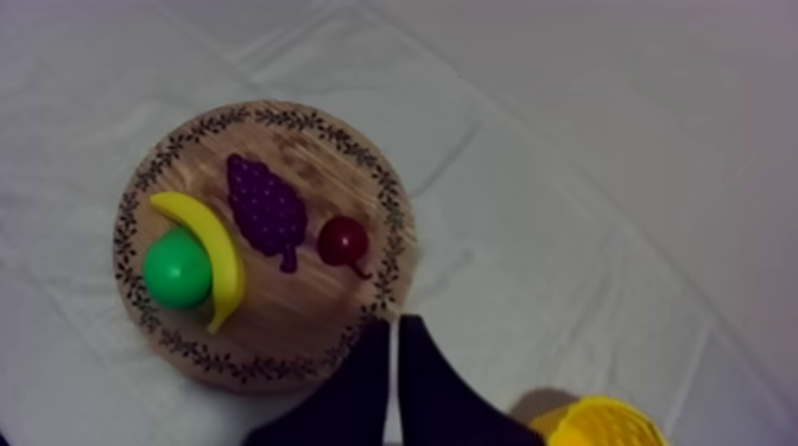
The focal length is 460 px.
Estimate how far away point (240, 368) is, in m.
0.377
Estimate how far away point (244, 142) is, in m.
0.465
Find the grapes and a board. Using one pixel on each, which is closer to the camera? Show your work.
Grapes: at (267, 206), depth ≈ 41.0 cm
Board: at (356, 178), depth ≈ 48.2 cm
Depths: 41.0 < 48.2
Closer: grapes
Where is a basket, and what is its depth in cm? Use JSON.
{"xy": [599, 422], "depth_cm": 41.1}
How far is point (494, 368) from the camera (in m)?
0.448
